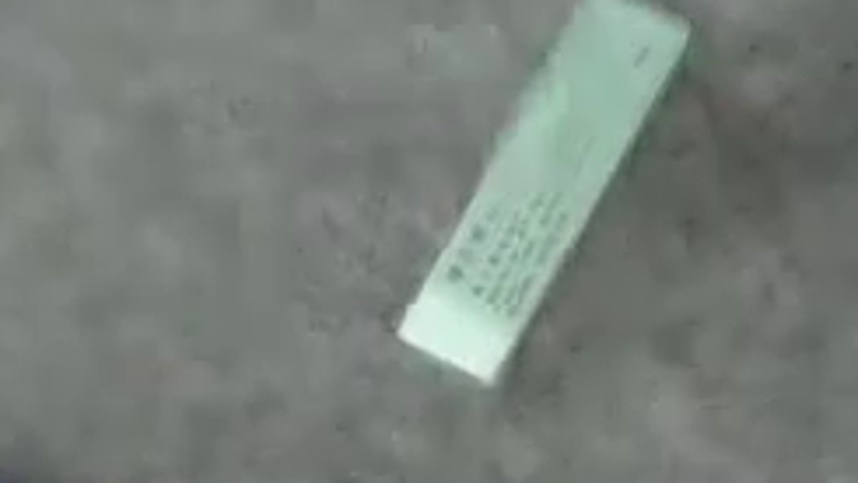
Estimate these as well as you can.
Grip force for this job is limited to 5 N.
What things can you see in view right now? I can see a pale green, rectangular item with small dark print lying on a mottled grey surface.
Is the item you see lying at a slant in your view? Yes, it is slanted.
To pick up the pale green slip at pixel 541,176, how wide is it across (inches)? About 0.7 inches
What's the overall length of the pale green slip at pixel 541,176 (inches)? About 2.7 inches
From where this photo was taken, how far away is the pale green slip at pixel 541,176 (inches)? About 10.0 inches
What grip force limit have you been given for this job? 5 N
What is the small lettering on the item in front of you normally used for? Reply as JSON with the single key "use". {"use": "giving information to the reader"}
